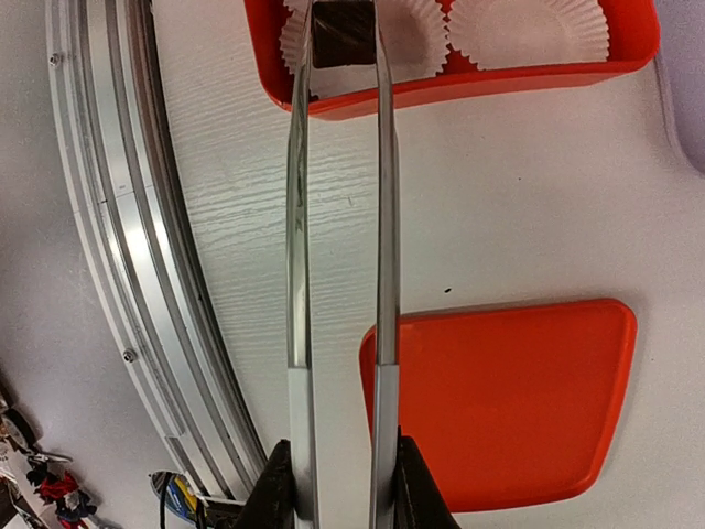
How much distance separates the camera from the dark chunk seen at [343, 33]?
121 mm

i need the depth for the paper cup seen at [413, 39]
170 mm

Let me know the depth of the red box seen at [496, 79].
133 mm

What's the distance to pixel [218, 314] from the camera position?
254 mm

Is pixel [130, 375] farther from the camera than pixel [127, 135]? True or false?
true

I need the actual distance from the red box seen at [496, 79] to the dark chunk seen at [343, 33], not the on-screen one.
64 mm

